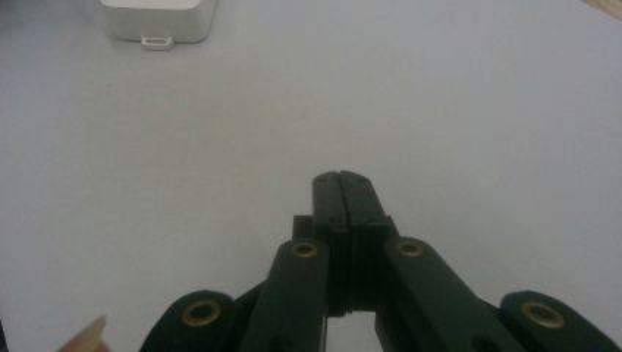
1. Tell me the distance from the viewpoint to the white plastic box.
Maybe 0.231 meters.
